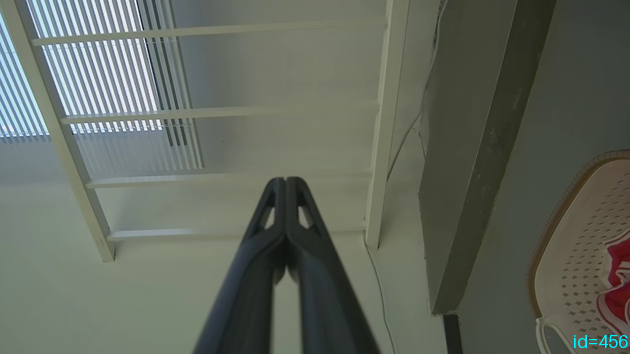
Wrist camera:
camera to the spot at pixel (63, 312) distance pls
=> ~93.1 cm
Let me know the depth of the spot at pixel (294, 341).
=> ~94.2 cm
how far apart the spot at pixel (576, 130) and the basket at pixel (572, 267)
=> ~23.0 cm
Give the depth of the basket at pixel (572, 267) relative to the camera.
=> ~49.0 cm
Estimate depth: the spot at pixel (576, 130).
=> ~57.0 cm
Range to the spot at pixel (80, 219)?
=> ~101.7 cm
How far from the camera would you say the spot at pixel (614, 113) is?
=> ~50.0 cm
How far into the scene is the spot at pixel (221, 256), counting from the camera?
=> ~101.7 cm
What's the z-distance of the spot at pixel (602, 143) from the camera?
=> ~52.6 cm
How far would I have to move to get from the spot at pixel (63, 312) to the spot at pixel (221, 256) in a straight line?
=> ~52.7 cm
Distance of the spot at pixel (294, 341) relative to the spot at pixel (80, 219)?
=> ~81.4 cm
